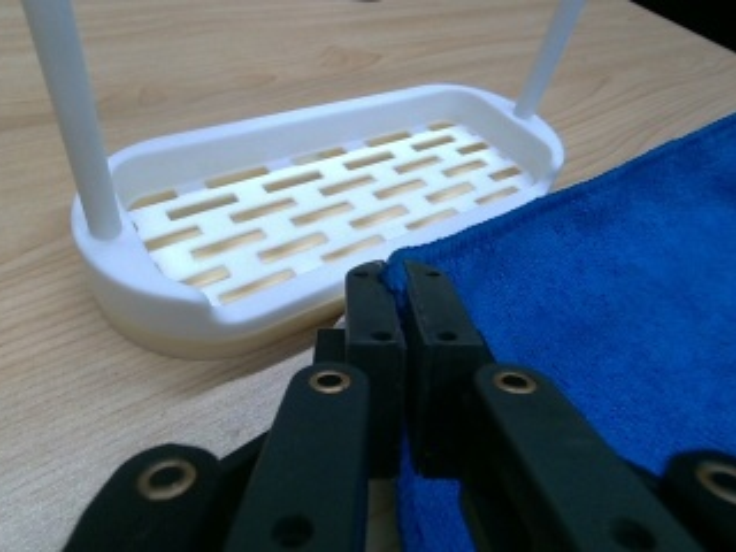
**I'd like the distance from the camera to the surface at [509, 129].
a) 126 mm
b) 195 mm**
b

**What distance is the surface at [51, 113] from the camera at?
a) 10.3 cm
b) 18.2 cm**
b

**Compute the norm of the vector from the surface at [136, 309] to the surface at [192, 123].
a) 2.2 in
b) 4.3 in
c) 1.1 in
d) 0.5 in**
b

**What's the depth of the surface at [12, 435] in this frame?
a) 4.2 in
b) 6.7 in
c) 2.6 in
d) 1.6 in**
a

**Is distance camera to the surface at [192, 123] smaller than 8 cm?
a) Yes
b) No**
b

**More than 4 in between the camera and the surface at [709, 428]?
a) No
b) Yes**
b

